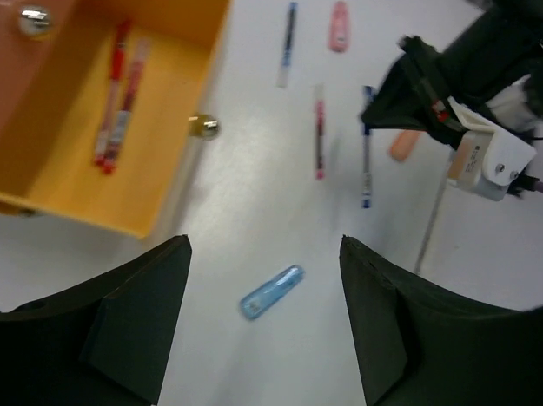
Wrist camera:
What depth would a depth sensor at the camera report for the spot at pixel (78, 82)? Around 31.5 centimeters
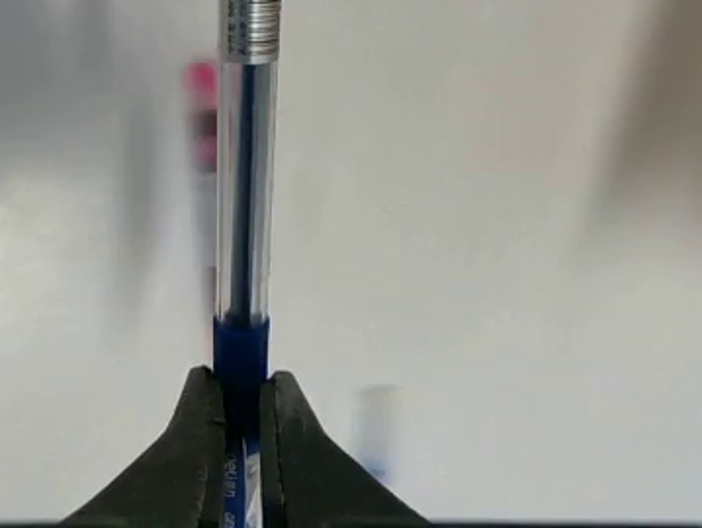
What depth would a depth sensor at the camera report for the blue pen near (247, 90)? Around 11.2 centimeters
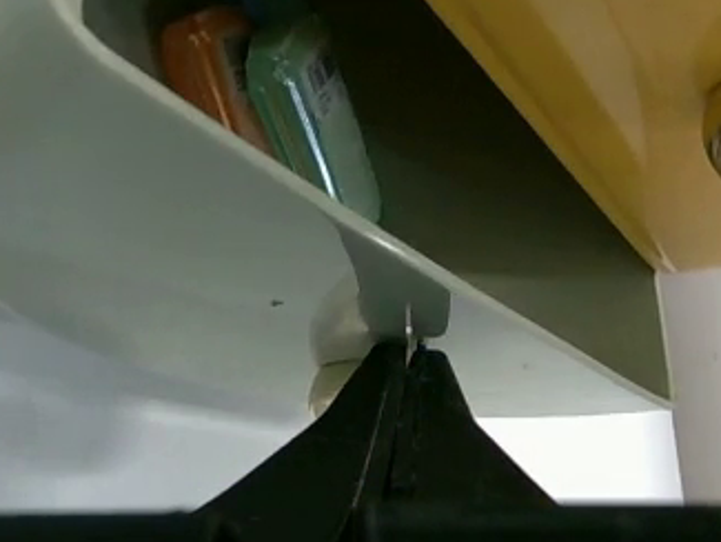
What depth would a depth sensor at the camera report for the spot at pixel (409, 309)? Around 13.0 centimeters
